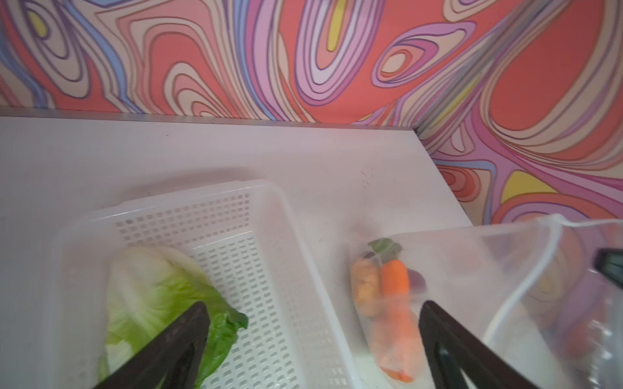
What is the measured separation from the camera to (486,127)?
636mm

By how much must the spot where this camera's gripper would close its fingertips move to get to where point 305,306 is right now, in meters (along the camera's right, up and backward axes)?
(-0.011, -0.104, -0.218)

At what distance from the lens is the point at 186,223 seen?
1.073 ft

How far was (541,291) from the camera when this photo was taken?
0.55 meters

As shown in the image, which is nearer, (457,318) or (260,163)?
(457,318)

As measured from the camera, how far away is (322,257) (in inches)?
16.84

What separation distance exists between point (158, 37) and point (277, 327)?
50.7cm

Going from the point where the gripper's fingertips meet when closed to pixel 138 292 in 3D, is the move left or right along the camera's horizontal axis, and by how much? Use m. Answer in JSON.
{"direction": "left", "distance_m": 0.196}

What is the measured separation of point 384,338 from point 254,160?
1.297ft

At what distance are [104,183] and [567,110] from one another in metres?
0.95

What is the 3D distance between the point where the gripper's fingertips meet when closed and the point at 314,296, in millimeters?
215

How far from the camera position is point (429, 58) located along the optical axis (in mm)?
596

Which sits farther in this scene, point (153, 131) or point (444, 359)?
point (153, 131)

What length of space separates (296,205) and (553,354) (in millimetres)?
662

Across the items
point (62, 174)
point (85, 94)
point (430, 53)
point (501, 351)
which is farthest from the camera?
point (430, 53)

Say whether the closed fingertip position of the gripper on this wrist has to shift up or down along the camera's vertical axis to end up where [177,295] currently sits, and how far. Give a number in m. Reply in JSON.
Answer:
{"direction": "down", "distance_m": 0.058}

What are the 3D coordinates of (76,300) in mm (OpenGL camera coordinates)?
(-254, -109, -232)

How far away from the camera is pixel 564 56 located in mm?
490

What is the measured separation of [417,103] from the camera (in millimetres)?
728

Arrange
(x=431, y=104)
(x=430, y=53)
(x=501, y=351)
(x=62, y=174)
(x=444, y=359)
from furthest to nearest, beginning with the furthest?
(x=431, y=104) > (x=430, y=53) > (x=501, y=351) > (x=62, y=174) > (x=444, y=359)

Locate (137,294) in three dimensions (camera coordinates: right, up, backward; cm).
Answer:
(-19.6, -10.8, -24.2)

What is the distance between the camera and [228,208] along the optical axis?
34.3 centimetres

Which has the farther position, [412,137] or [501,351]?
[412,137]

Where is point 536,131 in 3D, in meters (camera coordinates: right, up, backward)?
(0.554, 0.139, -0.539)

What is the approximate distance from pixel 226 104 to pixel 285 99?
146 mm

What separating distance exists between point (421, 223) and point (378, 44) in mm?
428

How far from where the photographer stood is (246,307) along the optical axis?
13.45 inches
